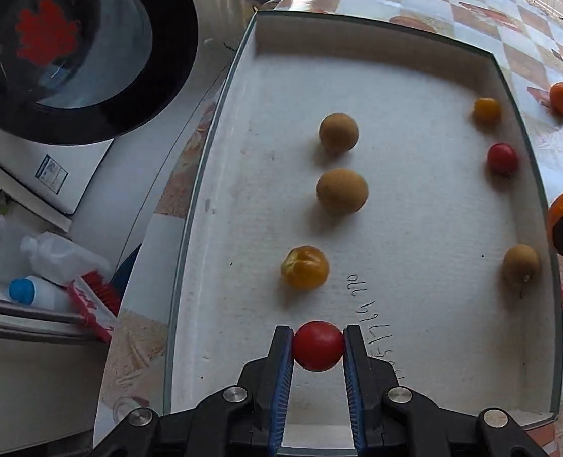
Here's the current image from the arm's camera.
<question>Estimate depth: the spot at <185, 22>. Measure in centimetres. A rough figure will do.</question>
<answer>42 centimetres</answer>
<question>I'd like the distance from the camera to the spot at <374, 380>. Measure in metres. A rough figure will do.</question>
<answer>0.08 metres</answer>
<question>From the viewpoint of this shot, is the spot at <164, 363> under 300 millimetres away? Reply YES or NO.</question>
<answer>YES</answer>
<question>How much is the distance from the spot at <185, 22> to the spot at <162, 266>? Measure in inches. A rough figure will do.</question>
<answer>17 inches</answer>
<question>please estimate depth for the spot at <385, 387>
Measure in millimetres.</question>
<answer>78 millimetres</answer>
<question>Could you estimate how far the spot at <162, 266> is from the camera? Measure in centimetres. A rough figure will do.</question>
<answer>18 centimetres</answer>
